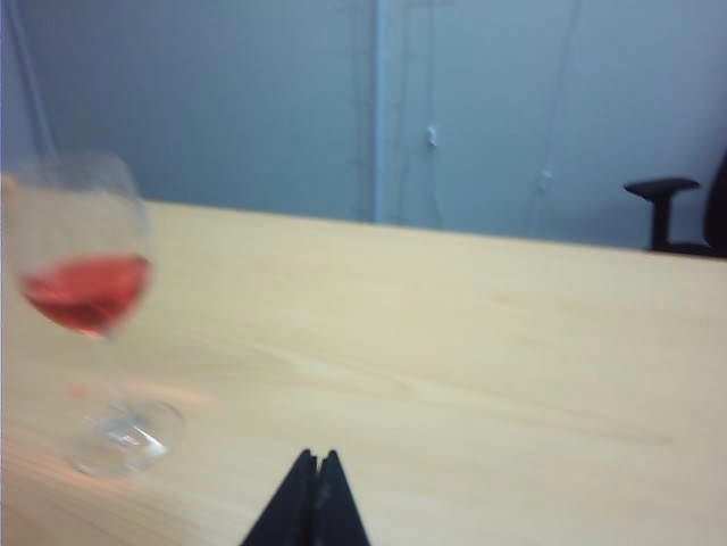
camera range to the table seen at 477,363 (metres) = 0.452
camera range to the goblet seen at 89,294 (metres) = 0.295
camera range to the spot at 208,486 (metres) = 0.331
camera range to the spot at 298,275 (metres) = 0.618
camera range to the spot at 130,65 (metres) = 2.082
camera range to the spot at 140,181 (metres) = 2.320
